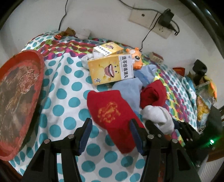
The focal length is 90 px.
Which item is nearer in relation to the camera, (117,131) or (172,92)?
(117,131)

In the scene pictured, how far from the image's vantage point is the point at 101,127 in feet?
0.508

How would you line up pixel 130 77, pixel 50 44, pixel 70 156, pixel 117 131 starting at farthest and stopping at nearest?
pixel 50 44 → pixel 130 77 → pixel 117 131 → pixel 70 156

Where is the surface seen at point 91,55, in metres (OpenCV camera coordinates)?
(-0.048, -0.102, 0.193)

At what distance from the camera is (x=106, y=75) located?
169mm

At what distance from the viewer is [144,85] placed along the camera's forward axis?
21.0 centimetres

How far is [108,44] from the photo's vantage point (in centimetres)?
24.4

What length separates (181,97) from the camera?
0.269 metres

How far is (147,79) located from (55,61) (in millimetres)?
264

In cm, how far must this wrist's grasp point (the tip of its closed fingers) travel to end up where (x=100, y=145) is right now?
5.7

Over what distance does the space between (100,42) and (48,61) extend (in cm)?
21.2

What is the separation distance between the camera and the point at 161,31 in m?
0.218

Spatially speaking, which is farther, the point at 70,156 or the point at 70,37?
the point at 70,37

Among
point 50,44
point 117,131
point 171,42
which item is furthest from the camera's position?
point 171,42

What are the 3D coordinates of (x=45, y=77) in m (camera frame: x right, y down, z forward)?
(-0.167, -0.047, 0.170)

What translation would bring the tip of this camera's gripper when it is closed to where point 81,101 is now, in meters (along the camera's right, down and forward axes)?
(-0.059, -0.024, 0.038)

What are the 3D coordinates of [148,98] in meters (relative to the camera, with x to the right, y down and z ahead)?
(0.082, 0.005, 0.172)

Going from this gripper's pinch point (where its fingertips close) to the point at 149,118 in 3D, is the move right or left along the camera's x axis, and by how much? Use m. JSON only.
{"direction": "right", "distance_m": 0.078}

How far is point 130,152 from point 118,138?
56mm

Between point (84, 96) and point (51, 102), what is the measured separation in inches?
2.72

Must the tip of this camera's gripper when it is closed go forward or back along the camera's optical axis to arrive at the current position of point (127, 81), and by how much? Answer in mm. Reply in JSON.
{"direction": "forward", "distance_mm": 46}

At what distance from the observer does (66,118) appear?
0.476 feet

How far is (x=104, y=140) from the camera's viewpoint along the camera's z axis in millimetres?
144

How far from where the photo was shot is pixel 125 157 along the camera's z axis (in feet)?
0.444

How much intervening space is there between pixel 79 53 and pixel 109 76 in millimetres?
153

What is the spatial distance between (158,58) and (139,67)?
0.175m

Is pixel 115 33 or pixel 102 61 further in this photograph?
pixel 115 33
